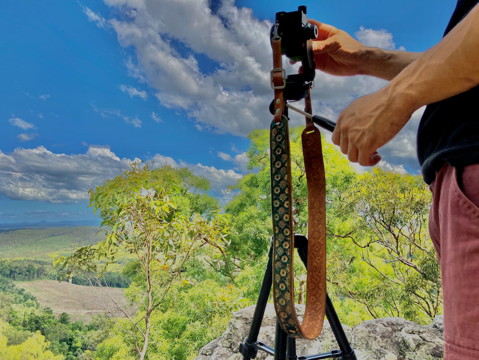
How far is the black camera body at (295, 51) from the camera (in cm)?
51.8
